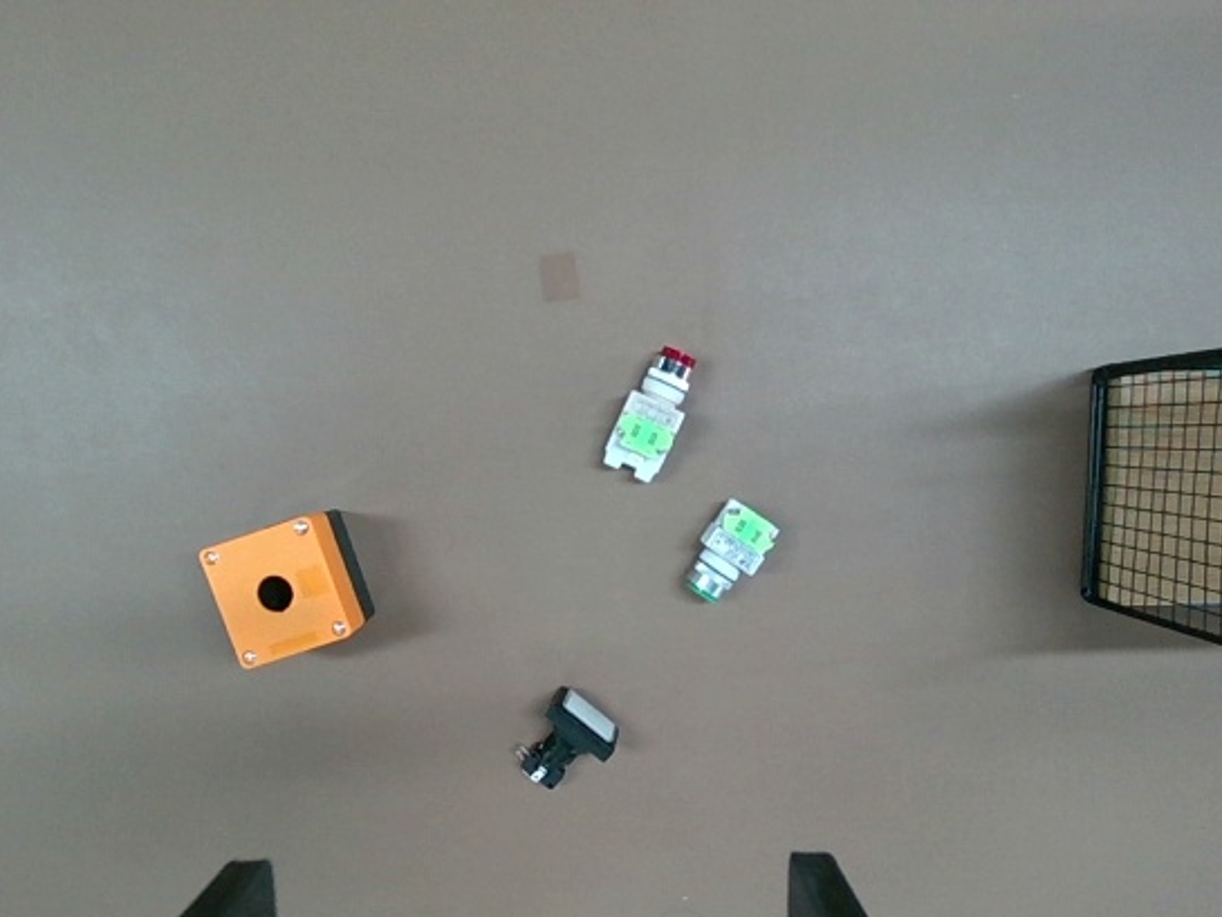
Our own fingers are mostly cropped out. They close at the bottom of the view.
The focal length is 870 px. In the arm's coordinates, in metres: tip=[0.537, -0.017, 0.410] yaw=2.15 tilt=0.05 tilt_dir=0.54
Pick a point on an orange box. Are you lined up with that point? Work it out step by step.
Orange box: pixel (288, 584)
Where the gripper would land: (578, 556)
Offset right in the image ≈ -0.173 m
Offset up in the image ≈ -0.005 m
Image right, in the arm's axes = (cos(yaw), sin(yaw)) = (cos(2.15), sin(2.15)) = (-0.547, 0.837)
Image up, in the arm's axes = (-sin(yaw), cos(yaw)) = (-0.837, -0.547)
Move = offset right · image right + offset up · image up = -0.173 · (-0.547, 0.837) + (-0.005) · (-0.837, -0.547) = (0.099, -0.142) m
Goal = tip + move = (0.537, -0.017) + (0.099, -0.142) = (0.636, -0.159) m
Length of the move = √(0.099² + (-0.142)²) = 0.173 m
Lined up (within 0.02 m)? 0.173 ≥ 0.02, so no
